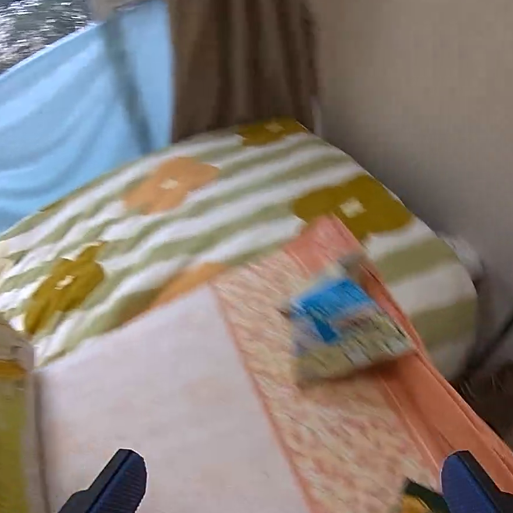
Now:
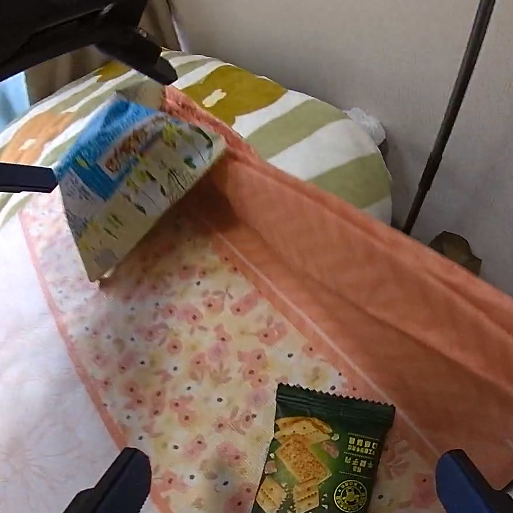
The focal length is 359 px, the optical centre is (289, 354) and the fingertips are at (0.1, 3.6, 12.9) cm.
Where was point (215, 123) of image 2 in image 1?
[390, 299]
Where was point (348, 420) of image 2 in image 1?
[436, 503]
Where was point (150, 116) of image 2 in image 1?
[369, 304]
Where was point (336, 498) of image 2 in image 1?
out of view
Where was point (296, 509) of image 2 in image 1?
out of view
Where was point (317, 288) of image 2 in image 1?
[435, 433]
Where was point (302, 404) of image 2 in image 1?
[415, 491]
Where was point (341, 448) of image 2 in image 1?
out of view
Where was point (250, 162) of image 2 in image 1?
[422, 358]
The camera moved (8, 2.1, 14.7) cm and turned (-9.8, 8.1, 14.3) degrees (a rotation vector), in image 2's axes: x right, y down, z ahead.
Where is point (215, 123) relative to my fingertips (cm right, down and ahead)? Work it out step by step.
Match in image 1: (390, 299)
Lens distortion: too large to triangulate
Depth by eye: about 18.3 cm
Right of the camera: about -4.5 cm
Down from the camera: about -14.2 cm
Offset = (right, down, depth) - fingertips = (-4.5, -14.2, 18.3) - (0.1, 3.6, 12.9) = (-4.6, -17.8, 5.4) cm
Is that point where the fingertips would close? no
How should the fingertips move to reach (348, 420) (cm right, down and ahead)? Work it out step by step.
Match in image 1: (436, 503)
Lens distortion: too large to triangulate
Depth by eye: about 15.1 cm
Right of the camera = (x - centre x) * depth / focal length = (348 - 289) * 15.1 / 359 = 2.5 cm
Down from the camera = (y - centre y) * depth / focal length = (420 - 354) * 15.1 / 359 = 2.8 cm
Offset = (right, down, depth) - fingertips = (2.5, 2.8, 15.1) - (0.1, 3.6, 12.9) = (2.4, -0.8, 2.2) cm
Is that point where the fingertips would close? no
